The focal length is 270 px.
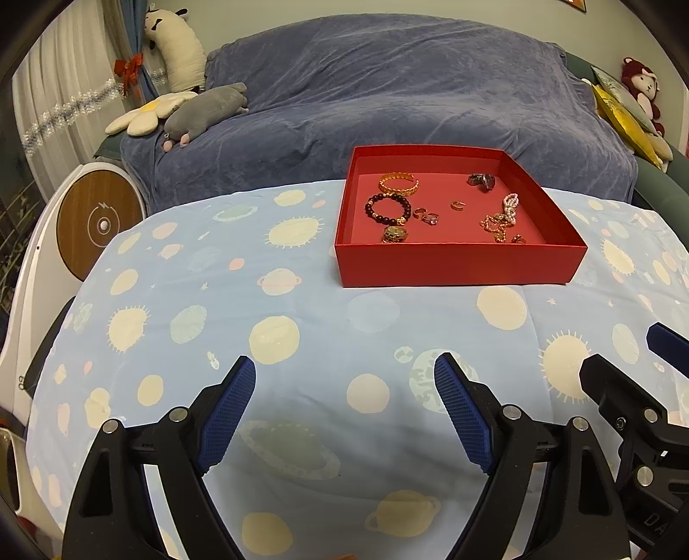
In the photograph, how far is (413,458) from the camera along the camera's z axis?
0.14 metres

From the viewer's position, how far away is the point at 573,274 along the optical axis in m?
0.20

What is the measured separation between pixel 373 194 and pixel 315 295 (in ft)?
0.60

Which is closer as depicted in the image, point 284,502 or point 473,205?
point 284,502

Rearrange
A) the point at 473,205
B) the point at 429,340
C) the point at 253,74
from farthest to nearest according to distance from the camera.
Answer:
the point at 253,74 → the point at 473,205 → the point at 429,340

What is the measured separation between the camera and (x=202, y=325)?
0.23 meters

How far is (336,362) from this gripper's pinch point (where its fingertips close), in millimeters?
67

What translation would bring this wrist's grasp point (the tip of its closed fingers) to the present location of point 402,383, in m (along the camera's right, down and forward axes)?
(0.040, 0.031, 0.046)

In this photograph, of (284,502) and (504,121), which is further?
(504,121)

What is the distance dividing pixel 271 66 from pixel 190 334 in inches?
56.23

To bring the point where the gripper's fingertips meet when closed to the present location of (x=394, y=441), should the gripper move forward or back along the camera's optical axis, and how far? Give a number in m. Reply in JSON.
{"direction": "forward", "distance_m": 0.019}

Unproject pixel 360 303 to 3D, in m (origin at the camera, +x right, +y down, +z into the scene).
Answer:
(0.012, 0.011, 0.229)

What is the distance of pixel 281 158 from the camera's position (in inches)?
30.82

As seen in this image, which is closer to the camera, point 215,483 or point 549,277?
point 215,483

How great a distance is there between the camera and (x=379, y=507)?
121 millimetres

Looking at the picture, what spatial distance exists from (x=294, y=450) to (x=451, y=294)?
0.18 metres

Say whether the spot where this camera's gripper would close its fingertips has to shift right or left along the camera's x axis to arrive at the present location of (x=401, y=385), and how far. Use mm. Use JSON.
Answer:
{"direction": "right", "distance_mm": 39}

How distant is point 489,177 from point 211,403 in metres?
0.41

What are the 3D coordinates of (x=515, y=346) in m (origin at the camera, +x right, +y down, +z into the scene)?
(0.136, 0.046, 0.180)

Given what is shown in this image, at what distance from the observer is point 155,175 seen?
0.83 metres

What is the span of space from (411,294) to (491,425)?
16.8cm

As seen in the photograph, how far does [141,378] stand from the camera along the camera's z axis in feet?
0.63

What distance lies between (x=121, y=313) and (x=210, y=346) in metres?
0.16

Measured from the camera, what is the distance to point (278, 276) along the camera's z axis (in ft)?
0.86

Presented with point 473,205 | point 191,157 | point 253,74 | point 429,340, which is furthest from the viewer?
point 253,74

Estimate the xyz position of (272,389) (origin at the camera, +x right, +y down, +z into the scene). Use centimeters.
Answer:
(-5.5, 7.4, 18.4)

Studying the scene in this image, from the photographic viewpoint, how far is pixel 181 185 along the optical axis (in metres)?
0.85
